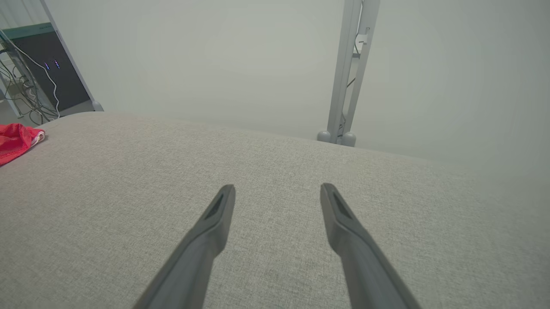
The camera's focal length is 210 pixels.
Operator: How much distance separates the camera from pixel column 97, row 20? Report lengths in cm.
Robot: That's 65.6 centimetres.
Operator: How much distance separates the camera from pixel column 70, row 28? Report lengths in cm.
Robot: That's 70.3 centimetres.
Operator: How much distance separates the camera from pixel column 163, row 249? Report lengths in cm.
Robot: That's 19.2 centimetres.
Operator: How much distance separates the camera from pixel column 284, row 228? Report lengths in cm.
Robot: That's 20.8 centimetres.
